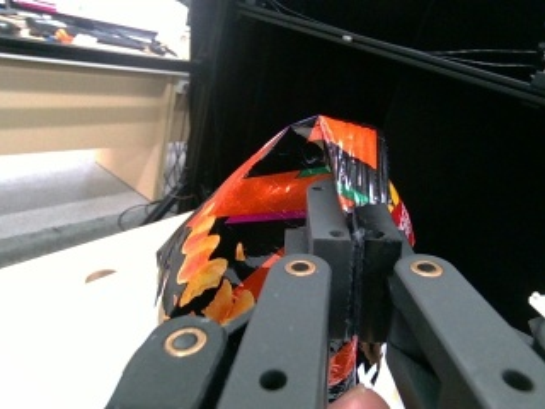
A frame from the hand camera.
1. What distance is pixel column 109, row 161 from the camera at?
2186 mm
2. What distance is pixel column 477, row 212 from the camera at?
1072 mm
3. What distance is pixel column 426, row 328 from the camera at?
60 mm
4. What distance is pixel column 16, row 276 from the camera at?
458 mm
